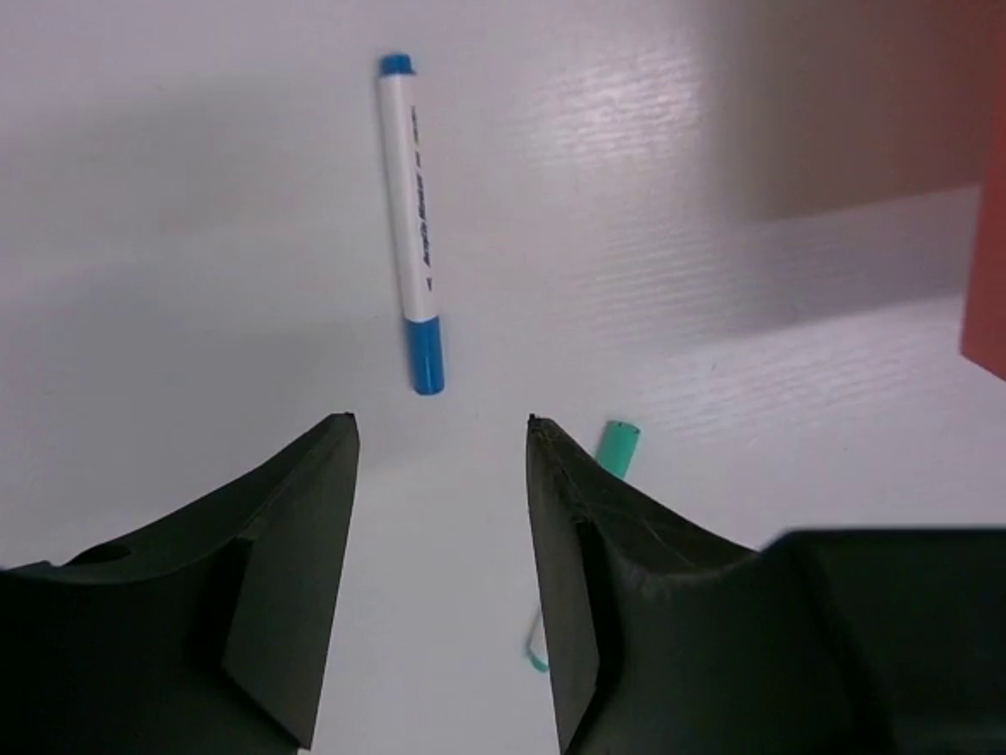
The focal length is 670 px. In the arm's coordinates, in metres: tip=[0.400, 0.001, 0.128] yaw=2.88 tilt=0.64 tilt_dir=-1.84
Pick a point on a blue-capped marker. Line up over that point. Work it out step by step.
Blue-capped marker: at (397, 70)
Going straight down, the gripper lands at: (445, 328)
Gap right in the image ≈ -0.015 m
Gap up in the image ≈ 0.091 m
Image right, in the arm's axes = (cos(yaw), sin(yaw)) = (cos(2.88), sin(2.88)) = (-0.966, 0.259)
Image up, in the arm's axes = (-sin(yaw), cos(yaw)) = (-0.259, -0.966)
Move = gap right * image right + gap up * image up = -0.015 * (-0.966, 0.259) + 0.091 * (-0.259, -0.966) = (-0.009, -0.092) m
Goal = tip + move = (0.400, 0.001) + (-0.009, -0.092) = (0.391, -0.091) m
Length of the move = sqrt((-0.009)^2 + (-0.092)^2) = 0.092 m
Lined up before the move (within 0.02 m)? 0.092 >= 0.02, so no
